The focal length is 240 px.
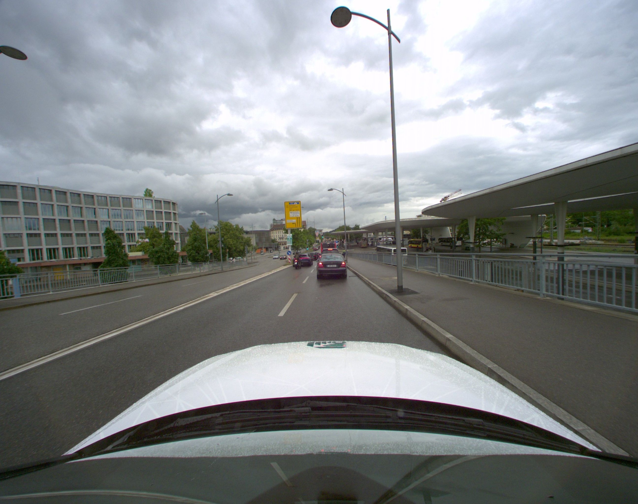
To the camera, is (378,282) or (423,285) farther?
(378,282)

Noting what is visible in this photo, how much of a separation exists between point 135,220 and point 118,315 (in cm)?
8797

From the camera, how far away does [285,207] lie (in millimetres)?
32959

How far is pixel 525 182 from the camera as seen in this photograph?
11.7m

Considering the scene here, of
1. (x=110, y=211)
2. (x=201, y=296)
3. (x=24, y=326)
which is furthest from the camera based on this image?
(x=110, y=211)

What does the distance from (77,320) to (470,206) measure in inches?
875

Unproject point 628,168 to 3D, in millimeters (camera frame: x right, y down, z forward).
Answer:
(11028, -2917, 8645)

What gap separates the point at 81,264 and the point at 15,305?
44.1m

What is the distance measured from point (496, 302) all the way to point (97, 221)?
9332 cm

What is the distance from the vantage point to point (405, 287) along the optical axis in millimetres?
8032

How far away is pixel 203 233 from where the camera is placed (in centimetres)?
6237

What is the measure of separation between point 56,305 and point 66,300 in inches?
44.9

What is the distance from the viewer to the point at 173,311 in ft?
20.7

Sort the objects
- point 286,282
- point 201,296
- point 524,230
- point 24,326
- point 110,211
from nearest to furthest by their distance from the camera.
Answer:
1. point 24,326
2. point 201,296
3. point 286,282
4. point 524,230
5. point 110,211

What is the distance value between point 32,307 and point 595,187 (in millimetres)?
23544

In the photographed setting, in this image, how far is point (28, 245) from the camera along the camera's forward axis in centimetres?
5604

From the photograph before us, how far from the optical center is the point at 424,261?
11.9 meters

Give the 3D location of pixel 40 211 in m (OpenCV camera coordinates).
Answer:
(-68.59, -9.27, 57.86)

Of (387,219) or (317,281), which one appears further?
(387,219)

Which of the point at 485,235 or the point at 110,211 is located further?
the point at 110,211

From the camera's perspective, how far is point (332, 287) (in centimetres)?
998

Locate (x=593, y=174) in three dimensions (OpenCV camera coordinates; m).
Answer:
(10.84, -3.00, 9.59)

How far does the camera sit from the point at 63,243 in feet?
202
